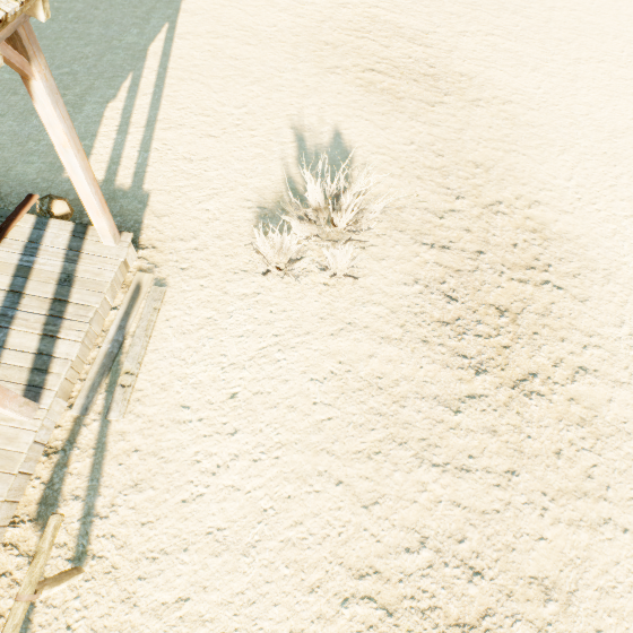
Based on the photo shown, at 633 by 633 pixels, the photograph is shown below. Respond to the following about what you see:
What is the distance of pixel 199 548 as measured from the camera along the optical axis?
387 centimetres

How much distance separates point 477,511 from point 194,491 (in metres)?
3.41

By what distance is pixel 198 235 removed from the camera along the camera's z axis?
18.9ft

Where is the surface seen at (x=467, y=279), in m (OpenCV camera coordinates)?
(2.58, -0.64, 6.32)

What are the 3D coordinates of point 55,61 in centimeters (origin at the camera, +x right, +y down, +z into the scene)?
(-545, -533, 722)

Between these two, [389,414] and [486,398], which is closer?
[389,414]

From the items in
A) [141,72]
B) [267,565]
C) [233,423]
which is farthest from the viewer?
[141,72]

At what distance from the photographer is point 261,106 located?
301 inches

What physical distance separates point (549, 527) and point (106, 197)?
7912 mm

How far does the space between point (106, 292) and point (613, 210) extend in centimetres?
987

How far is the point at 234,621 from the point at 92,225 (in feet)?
16.9

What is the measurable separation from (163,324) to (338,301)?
8.51 ft

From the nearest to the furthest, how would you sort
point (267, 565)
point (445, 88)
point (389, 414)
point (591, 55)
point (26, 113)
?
point (267, 565) → point (389, 414) → point (26, 113) → point (445, 88) → point (591, 55)

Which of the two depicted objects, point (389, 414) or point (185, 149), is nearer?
point (389, 414)

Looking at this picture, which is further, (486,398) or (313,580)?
(486,398)

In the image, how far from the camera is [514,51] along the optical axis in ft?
35.9

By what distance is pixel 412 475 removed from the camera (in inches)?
182

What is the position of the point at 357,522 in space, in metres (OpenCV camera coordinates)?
(0.47, 2.38, 4.27)

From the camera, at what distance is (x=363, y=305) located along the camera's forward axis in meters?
5.69

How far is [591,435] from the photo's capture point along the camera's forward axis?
5.33 meters

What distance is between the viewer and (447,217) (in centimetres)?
697

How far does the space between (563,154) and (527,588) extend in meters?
8.90

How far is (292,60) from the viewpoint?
343 inches
